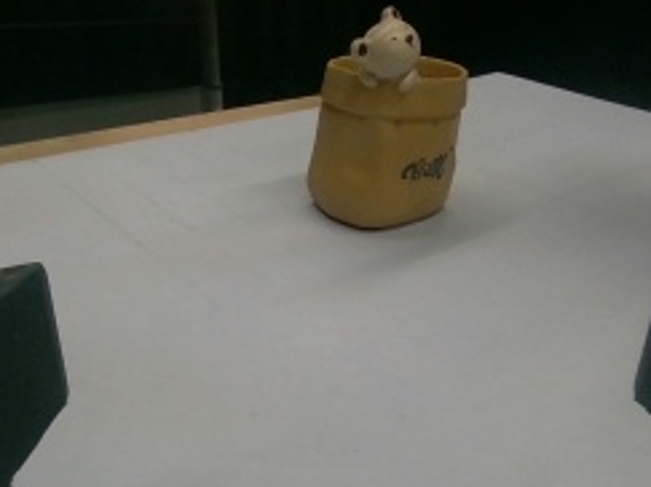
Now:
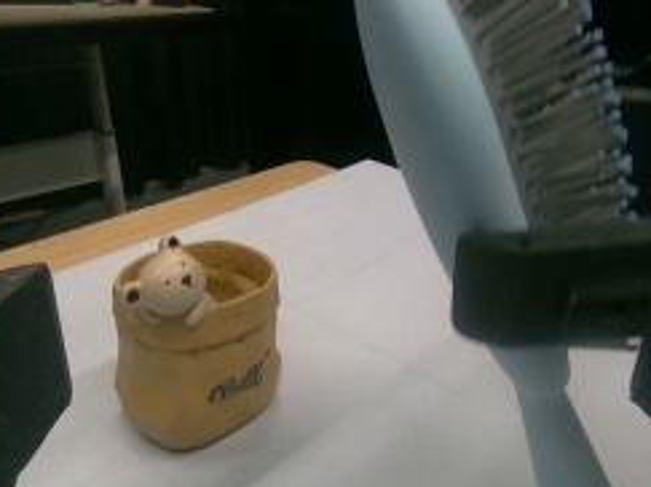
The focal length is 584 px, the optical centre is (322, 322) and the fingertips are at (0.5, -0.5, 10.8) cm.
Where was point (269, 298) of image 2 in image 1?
[460, 92]
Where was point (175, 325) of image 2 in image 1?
[389, 89]
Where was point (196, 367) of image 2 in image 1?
[398, 139]
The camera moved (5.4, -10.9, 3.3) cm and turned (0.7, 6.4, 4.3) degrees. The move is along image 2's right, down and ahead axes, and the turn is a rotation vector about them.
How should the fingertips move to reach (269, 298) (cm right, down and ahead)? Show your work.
In image 1: (460, 92)
Lens distortion: small
Corrected for the turn = (460, 92) rotated by (-0.7, -6.4, -4.3) degrees = (375, 97)
Parallax in y = 97 − 298 = -201 px
Pixels from centre = 97 − 322 = -225 px
Depth = (focal length × move down − pixels from centre × move ahead) ÷ parallax = (584 × (-10.9) − (-225) × 3.3) ÷ (-201) = (-6365.6 − (-742.5)) ÷ (-201) = -5623.1 ÷ (-201) = 28.0 cm
Right of the camera = (x − centre x) × depth ÷ focal length = (269 − 322) × 28.0 ÷ 584 = -2.5 cm
Down from the camera = (y − centre y) × depth ÷ focal length = (298 − 322) × 28.0 ÷ 584 = -1.2 cm
Offset = (right, down, depth) − fingertips = (-2.5, -1.2, 28.0) − (0.5, -0.5, 10.8) = (-3.0, -0.7, 17.2) cm
Would the fingertips close on that exact spot? no
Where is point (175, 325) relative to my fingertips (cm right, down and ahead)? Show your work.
In image 1: (389, 89)
Lens distortion: small
Corrected for the turn = (389, 89) rotated by (-0.7, -6.4, -4.3) degrees = (306, 96)
Parallax in y = 96 − 325 = -229 px
Pixels from centre = 96 − 322 = -226 px
Depth = (focal length × move down − pixels from centre × move ahead) ÷ parallax = (584 × (-10.9) − (-226) × 3.3) ÷ (-229) = (-6365.6 − (-745.8)) ÷ (-229) = -5619.8 ÷ (-229) = 24.5 cm
Right of the camera = (x − centre x) × depth ÷ focal length = (175 − 322) × 24.5 ÷ 584 = -6.2 cm
Down from the camera = (y − centre y) × depth ÷ focal length = (325 − 322) × 24.5 ÷ 584 = 0.1 cm
Offset = (right, down, depth) − fingertips = (-6.2, 0.1, 24.5) − (0.5, -0.5, 10.8) = (-6.7, 0.6, 13.7) cm
Would the fingertips close on that exact spot? no
